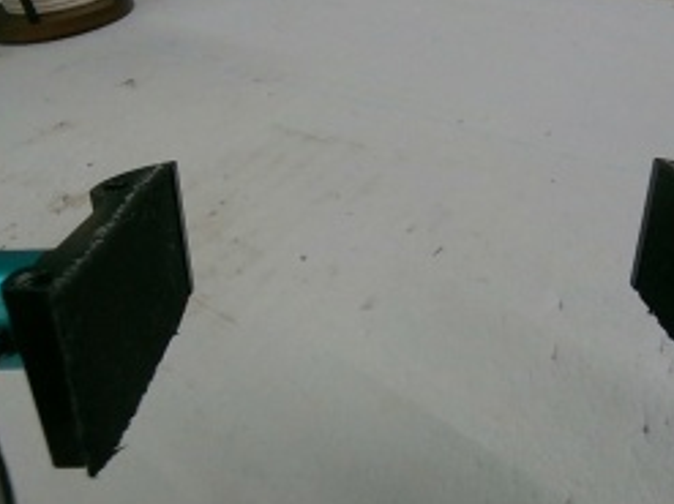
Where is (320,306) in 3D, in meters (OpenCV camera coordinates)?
(-0.005, 0.016, 0.178)

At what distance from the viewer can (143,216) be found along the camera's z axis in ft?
0.305

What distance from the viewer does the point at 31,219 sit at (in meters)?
0.232

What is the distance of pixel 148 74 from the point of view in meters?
0.332

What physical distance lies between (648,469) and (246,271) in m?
0.125

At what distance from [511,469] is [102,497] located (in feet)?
0.305

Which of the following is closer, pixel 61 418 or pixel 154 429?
pixel 61 418

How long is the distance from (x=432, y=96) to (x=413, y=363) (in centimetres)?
15.9

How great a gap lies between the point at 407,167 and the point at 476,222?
43 mm

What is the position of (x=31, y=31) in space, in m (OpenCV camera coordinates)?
(-0.201, -0.146, 0.391)

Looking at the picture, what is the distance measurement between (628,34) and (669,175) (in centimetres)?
25.6

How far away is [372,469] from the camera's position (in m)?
0.136

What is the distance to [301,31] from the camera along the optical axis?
0.362 metres

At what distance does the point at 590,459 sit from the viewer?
0.430ft

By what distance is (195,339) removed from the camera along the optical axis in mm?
174

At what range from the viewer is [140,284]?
91 mm

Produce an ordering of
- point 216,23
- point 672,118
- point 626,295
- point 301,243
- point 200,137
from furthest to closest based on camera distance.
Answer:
point 216,23
point 200,137
point 672,118
point 301,243
point 626,295

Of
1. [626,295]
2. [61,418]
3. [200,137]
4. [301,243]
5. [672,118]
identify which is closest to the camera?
[61,418]

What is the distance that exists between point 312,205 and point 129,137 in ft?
0.363

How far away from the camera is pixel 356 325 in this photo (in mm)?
170

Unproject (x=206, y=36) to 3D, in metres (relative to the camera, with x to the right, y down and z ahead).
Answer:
(-0.083, -0.137, 0.374)

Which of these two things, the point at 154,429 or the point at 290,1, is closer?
the point at 154,429
